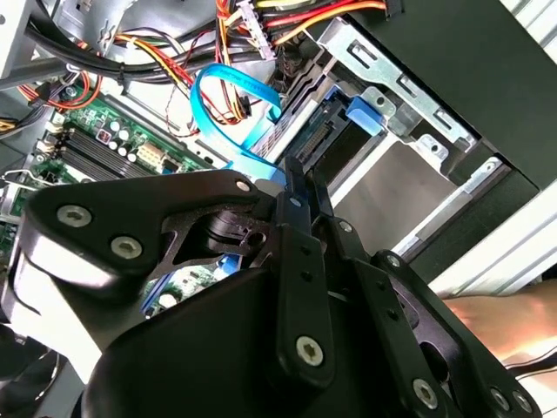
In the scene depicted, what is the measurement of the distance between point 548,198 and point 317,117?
0.33m

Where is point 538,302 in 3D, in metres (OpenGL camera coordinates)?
(0.311, -0.113, -0.405)

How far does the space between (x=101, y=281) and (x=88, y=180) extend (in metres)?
0.29

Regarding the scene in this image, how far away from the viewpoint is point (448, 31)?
0.408 ft

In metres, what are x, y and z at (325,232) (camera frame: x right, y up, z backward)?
(0.017, -0.009, -0.123)

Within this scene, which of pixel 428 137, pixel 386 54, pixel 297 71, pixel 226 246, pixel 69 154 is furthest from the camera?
pixel 69 154

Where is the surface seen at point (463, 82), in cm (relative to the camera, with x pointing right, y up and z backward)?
(7.2, 4.9, -13.3)

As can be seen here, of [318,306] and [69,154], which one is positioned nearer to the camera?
[318,306]

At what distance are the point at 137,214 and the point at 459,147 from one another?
0.464 feet

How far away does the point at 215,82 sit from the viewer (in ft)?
0.91

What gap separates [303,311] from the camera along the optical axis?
73 mm

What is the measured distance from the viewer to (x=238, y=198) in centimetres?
10.7

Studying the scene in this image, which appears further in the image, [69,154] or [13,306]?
[69,154]

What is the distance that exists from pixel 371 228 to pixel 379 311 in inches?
6.67

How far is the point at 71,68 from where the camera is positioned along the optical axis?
24.4cm

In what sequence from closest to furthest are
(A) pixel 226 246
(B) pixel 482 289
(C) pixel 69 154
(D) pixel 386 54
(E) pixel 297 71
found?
(A) pixel 226 246 → (D) pixel 386 54 → (E) pixel 297 71 → (C) pixel 69 154 → (B) pixel 482 289

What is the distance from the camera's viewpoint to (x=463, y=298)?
41.6 centimetres

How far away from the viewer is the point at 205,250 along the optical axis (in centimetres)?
11.0

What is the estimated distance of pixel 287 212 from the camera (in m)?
0.11

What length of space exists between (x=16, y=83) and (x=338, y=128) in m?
0.20

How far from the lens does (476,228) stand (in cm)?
16.4

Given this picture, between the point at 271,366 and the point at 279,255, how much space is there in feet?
0.10

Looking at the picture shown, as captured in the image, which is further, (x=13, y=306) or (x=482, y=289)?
(x=482, y=289)
